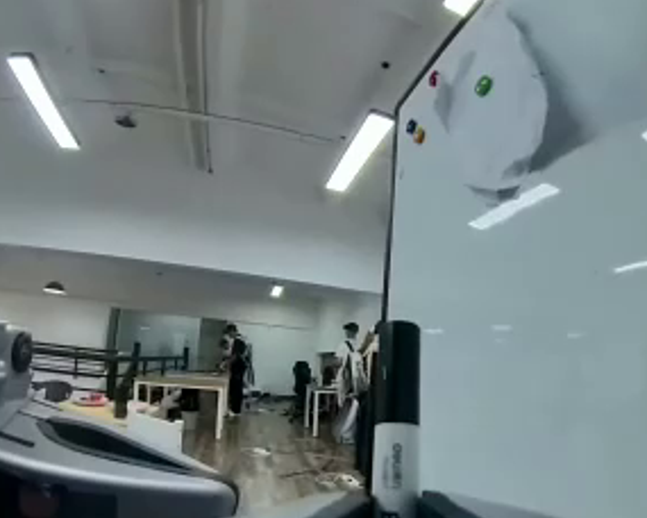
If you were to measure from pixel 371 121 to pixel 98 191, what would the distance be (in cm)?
336.9

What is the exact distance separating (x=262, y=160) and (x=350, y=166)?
1.46 m

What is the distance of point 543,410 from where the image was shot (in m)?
0.25

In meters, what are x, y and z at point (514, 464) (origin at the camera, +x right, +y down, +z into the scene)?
(0.185, 0.201, 0.264)

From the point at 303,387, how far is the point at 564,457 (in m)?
5.39

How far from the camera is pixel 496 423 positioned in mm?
305

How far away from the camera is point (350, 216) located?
4.69m

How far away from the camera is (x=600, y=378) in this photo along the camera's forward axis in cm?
20.2

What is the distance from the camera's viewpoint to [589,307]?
22.9 centimetres

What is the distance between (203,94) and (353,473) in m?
3.98

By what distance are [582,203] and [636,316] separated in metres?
0.12

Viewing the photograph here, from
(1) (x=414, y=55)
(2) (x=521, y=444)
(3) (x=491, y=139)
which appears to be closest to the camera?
(2) (x=521, y=444)

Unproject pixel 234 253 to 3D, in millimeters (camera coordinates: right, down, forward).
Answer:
(-1076, -81, 4250)

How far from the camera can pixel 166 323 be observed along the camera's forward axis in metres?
5.64

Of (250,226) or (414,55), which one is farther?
(250,226)

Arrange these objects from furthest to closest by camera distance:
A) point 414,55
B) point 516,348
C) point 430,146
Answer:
point 414,55 > point 430,146 > point 516,348

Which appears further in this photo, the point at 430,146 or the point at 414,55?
the point at 414,55

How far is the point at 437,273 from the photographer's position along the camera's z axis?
0.49 m

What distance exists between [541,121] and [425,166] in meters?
0.31

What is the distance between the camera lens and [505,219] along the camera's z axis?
0.36 meters

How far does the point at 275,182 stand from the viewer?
449.7 centimetres

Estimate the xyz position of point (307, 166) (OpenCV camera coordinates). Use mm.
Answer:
(-204, -1113, 4232)
